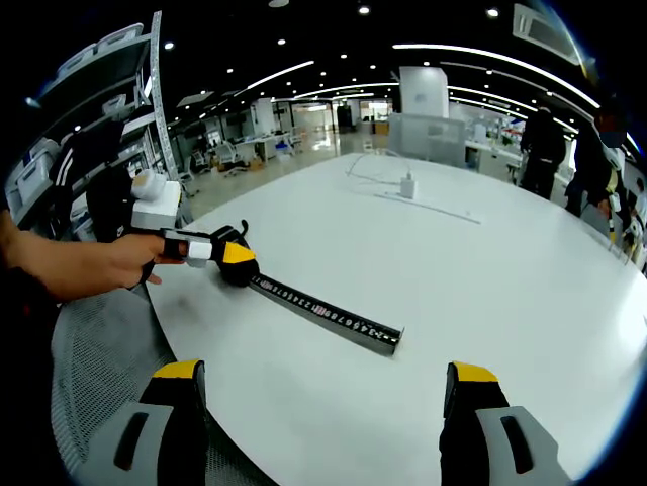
For my depth test, please say which of the surface at (356, 311) and the surface at (240, 132) is the farther object.
The surface at (240, 132) is more distant.

Please tell me the depth of the surface at (145, 205) as seen from the camera. (in centimeters)
Roughly 18.0 cm from the viewpoint.

Find the depth of the surface at (212, 126). (in centimeters)
It's 440.4 cm away.

